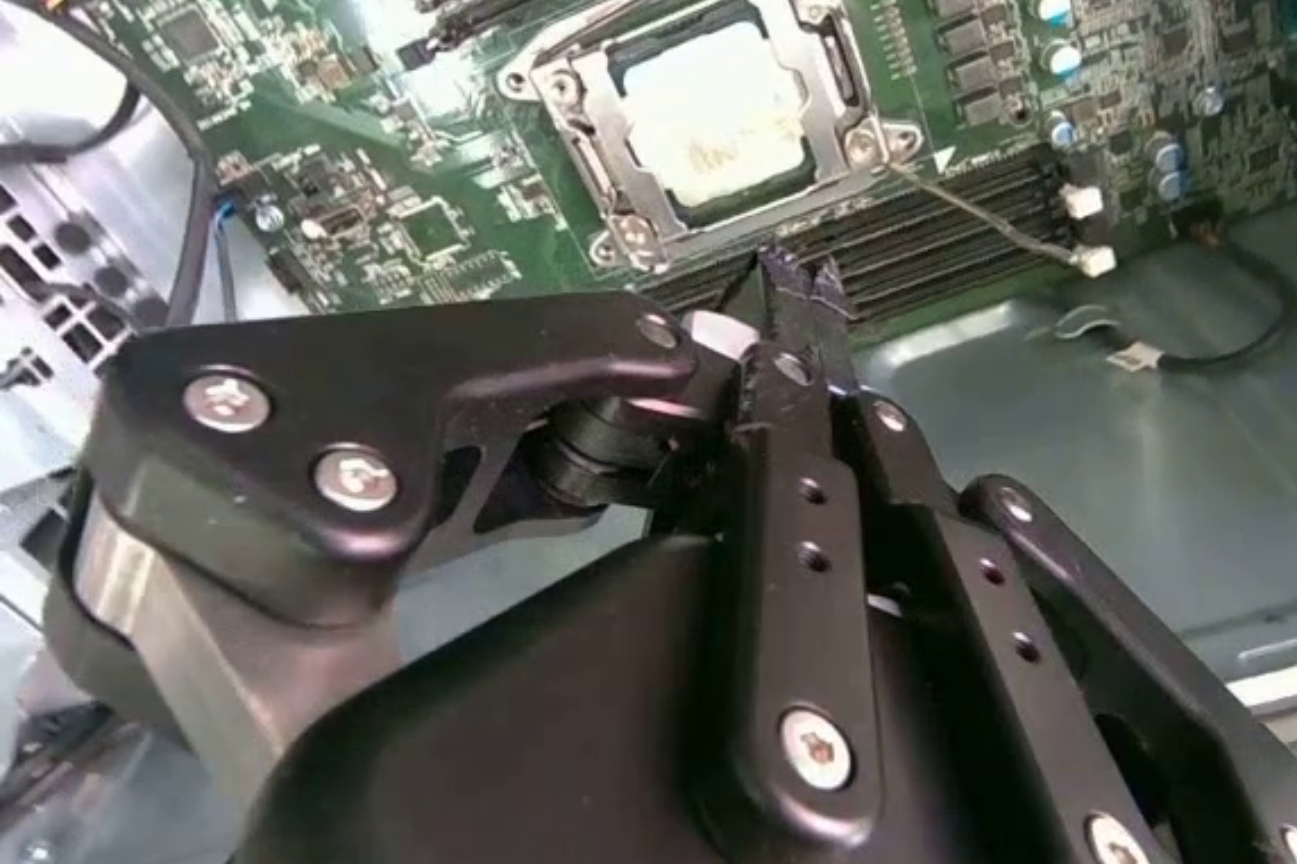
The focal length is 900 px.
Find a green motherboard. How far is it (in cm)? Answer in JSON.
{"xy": [495, 55], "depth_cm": 24.0}
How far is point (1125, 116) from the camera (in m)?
0.251
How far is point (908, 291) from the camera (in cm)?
27.8
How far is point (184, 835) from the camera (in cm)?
23.5
